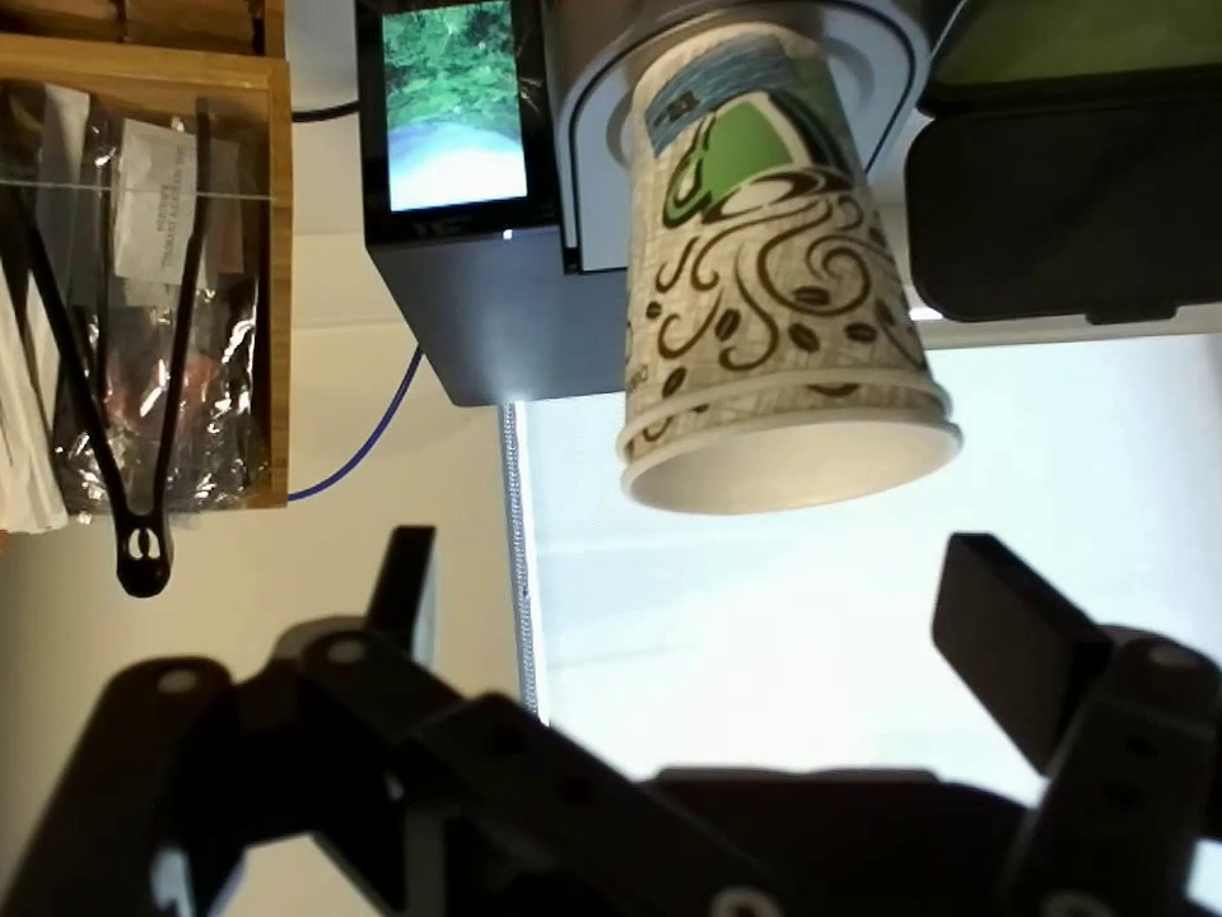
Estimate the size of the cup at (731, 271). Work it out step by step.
True size: about 14.0 cm
Endpoints: (663, 56), (805, 504)
Apparent size = sqrt((805 - 663)^2 + (504 - 56)^2) = 470 px
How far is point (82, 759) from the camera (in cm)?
9.4
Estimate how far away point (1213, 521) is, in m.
1.10
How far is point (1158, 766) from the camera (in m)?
0.09
